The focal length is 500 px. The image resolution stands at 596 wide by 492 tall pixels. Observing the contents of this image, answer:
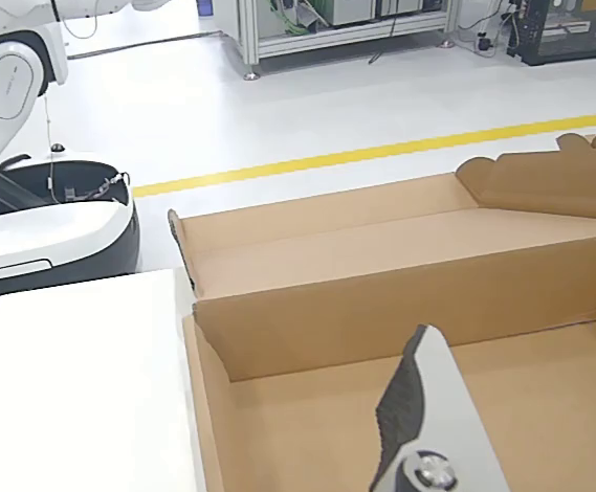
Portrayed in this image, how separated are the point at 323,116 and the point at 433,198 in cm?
199.0

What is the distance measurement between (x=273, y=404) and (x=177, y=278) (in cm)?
16.9

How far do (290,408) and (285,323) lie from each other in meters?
0.056

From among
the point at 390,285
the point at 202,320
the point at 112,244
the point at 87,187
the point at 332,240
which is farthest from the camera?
the point at 87,187

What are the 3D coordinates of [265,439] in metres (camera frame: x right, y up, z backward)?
(-0.018, -0.120, -0.310)

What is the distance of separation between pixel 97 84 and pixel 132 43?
0.817m

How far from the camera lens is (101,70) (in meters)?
3.271

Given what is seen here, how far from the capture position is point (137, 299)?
1.402 ft

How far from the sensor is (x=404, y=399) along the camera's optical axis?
4.61 inches

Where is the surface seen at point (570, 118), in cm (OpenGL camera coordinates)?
(107.8, 50.6, -242.2)

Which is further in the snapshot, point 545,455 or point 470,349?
point 470,349

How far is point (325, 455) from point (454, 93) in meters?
2.596

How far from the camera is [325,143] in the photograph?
228.8cm

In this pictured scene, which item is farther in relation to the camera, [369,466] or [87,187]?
[87,187]

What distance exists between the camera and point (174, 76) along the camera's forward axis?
308.9 cm

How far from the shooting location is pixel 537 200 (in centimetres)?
50.1

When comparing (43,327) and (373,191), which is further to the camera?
(373,191)

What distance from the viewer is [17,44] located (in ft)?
3.503

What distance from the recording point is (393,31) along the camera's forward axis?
3.154 m

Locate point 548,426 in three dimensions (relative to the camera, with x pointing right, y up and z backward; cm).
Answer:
(14.5, -10.7, -32.9)

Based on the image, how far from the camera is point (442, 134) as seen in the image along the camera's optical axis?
2.332 m

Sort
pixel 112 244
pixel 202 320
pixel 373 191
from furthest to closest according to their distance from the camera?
pixel 112 244 → pixel 373 191 → pixel 202 320
